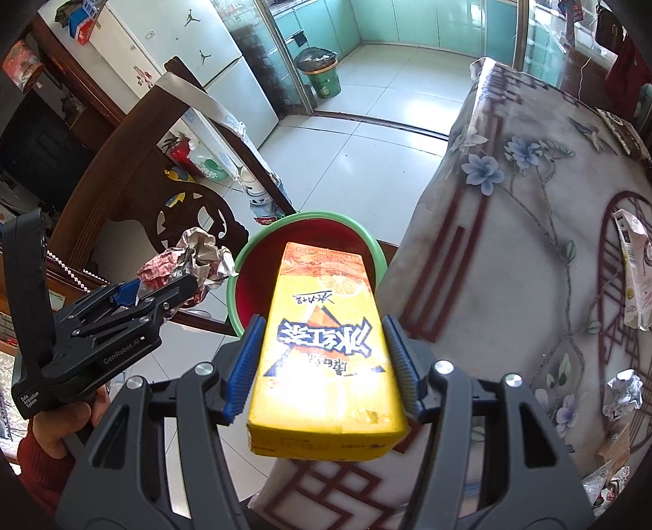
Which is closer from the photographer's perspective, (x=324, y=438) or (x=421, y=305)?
(x=324, y=438)

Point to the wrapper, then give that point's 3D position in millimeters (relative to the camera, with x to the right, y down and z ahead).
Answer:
(192, 261), at (-110, 5, 187)

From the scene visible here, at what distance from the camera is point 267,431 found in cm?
6.7

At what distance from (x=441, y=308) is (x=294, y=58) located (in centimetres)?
193.4

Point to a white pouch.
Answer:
(634,265)

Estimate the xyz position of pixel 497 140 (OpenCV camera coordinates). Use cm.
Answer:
(24.3, -16.1, 26.3)

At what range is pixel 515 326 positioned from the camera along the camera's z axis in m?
0.184

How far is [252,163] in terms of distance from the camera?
0.469 metres

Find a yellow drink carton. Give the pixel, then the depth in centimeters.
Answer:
(326, 343), 10.3 centimeters

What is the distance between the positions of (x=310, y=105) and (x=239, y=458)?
83.32 inches

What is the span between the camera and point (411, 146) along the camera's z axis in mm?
1212

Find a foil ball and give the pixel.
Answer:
[622, 396]

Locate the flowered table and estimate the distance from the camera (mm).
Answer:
[530,228], 211 mm

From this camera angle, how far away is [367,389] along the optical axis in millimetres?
84

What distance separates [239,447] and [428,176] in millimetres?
1585

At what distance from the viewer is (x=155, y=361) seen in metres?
1.167

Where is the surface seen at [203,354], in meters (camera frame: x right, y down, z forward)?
(-0.612, 0.503, 1.096)

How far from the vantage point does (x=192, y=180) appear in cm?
157.0

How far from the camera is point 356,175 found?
4.053 ft

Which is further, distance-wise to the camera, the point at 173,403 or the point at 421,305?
the point at 421,305

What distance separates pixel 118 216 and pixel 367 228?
0.957 m

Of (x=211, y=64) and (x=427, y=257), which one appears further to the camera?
(x=211, y=64)
